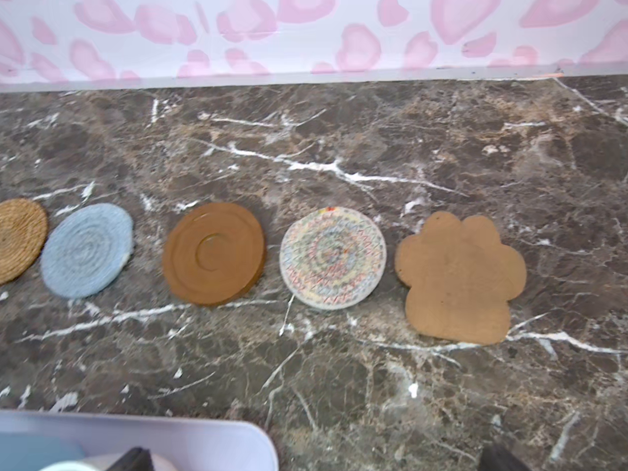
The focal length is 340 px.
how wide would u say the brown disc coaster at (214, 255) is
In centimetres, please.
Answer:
The brown disc coaster at (214, 255): about 11 cm.
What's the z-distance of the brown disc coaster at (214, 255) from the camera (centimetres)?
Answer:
I'd say 35 cm.
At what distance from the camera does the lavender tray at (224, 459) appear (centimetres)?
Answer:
Close to 29 cm.
